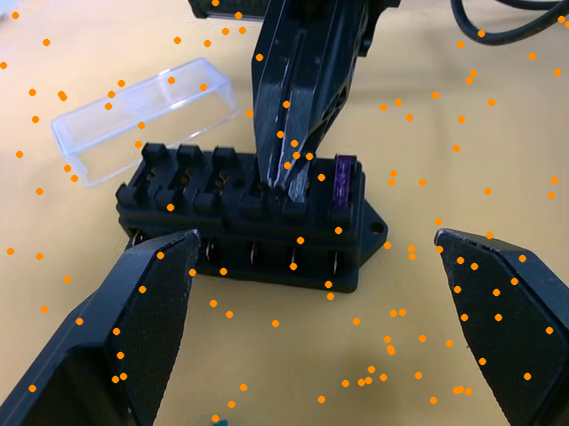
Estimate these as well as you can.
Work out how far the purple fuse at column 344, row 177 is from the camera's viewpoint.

about 12.8 cm

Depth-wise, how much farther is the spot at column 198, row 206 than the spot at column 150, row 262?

about 5.9 cm

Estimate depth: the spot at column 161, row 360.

about 7.4 cm

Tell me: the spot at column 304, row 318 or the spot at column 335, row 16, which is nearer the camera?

the spot at column 335, row 16

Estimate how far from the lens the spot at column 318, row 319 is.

about 13.6 cm

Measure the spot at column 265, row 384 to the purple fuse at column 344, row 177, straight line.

about 7.9 cm

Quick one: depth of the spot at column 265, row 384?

about 12.2 cm

